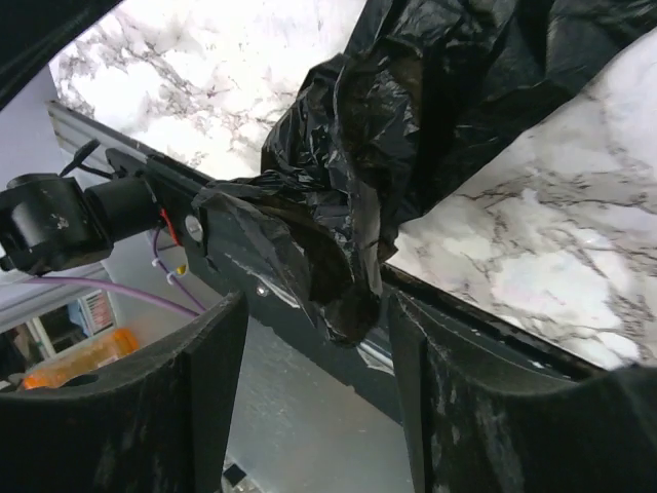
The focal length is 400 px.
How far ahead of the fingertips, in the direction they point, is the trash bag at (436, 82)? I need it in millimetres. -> About 97 millimetres.
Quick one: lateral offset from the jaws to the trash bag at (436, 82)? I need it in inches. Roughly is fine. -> Right 2 inches.
